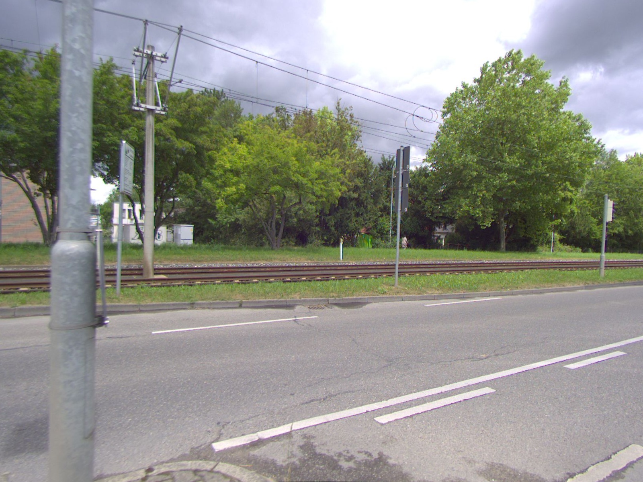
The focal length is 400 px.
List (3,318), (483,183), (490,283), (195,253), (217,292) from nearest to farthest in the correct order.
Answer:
(3,318)
(217,292)
(490,283)
(195,253)
(483,183)

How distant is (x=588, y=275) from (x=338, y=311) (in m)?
11.7

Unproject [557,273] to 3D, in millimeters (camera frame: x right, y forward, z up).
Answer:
(8811, 14707, -1174)

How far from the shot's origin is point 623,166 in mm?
64496

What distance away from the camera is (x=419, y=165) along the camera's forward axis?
148 feet

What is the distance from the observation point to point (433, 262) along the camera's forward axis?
22005 mm

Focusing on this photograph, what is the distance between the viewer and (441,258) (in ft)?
84.0

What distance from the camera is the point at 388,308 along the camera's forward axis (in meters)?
8.47

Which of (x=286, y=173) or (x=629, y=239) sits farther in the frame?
(x=629, y=239)

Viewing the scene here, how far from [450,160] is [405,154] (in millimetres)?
30509

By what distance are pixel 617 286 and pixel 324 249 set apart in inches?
591

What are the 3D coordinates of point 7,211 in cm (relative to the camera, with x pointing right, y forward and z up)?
(-2355, 2978, 213)

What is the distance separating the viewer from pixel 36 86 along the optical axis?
1.45 m

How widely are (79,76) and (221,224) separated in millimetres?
38968

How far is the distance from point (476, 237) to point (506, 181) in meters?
15.0

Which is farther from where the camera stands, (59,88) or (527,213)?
(527,213)

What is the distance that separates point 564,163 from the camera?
3161 cm

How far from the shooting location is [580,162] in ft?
115

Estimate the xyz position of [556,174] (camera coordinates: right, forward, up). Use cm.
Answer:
(2169, 3641, 588)

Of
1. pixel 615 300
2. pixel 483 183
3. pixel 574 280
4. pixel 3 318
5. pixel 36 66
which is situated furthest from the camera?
pixel 483 183

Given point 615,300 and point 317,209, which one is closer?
point 615,300

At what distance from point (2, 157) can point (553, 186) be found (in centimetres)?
4219

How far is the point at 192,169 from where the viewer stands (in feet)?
67.0
